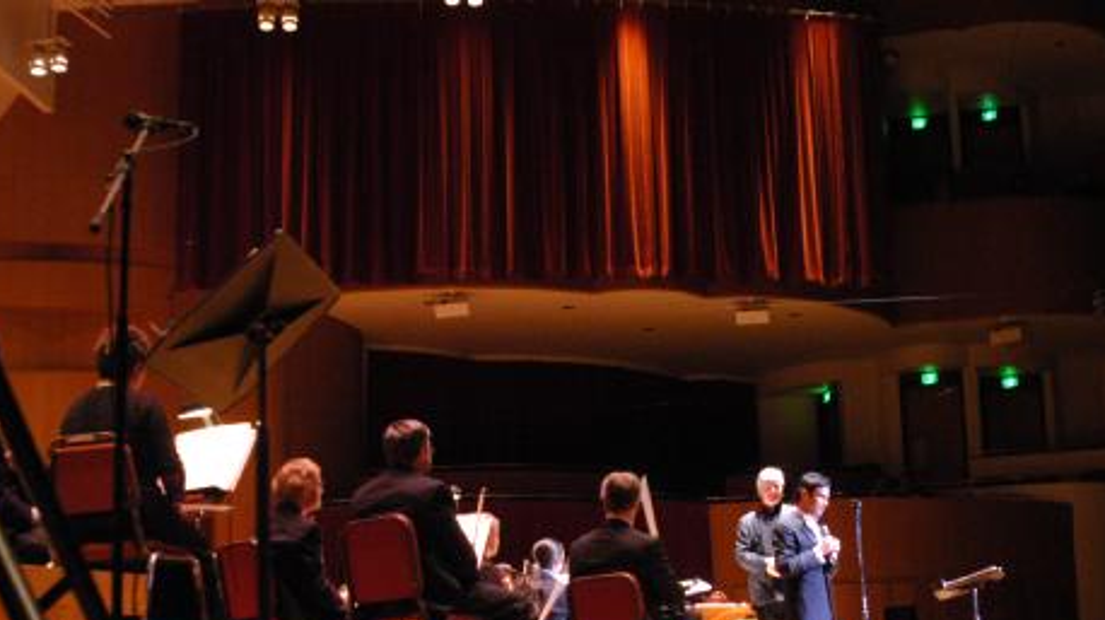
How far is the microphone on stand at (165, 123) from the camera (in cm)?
367.6
